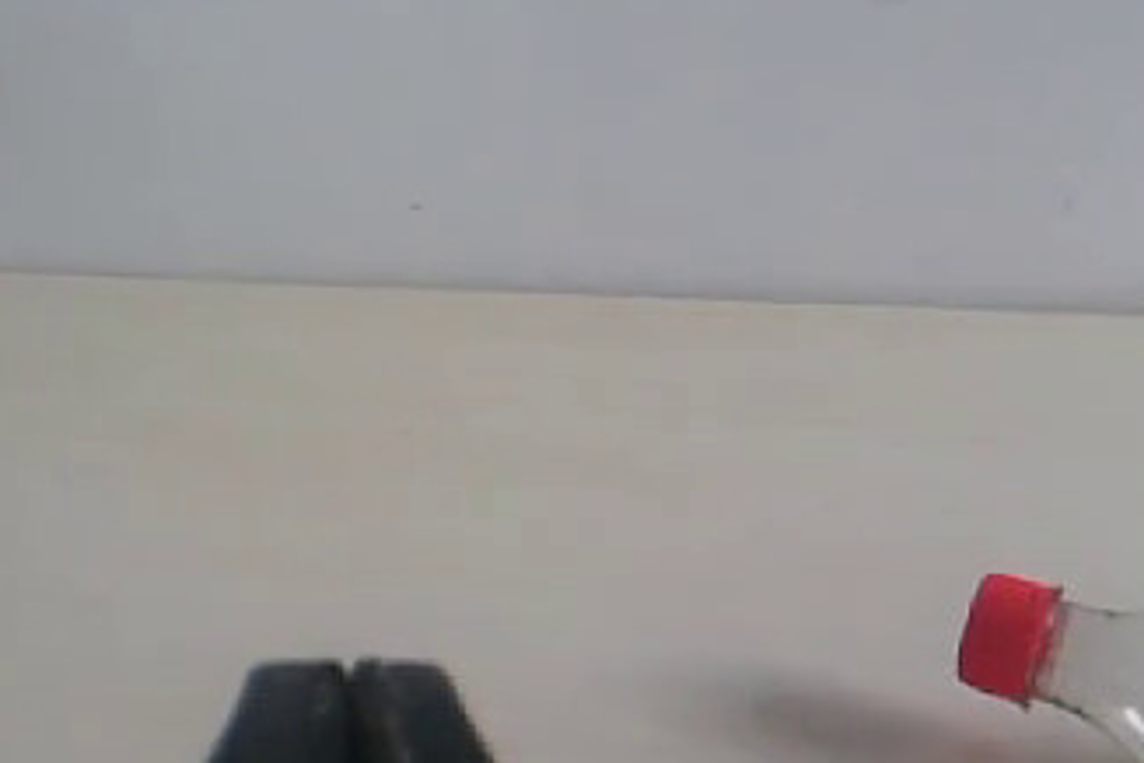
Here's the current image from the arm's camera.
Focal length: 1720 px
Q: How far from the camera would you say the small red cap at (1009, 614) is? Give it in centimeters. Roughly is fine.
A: I'd estimate 40 cm.
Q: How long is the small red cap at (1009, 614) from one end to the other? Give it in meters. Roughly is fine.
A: 0.03 m.
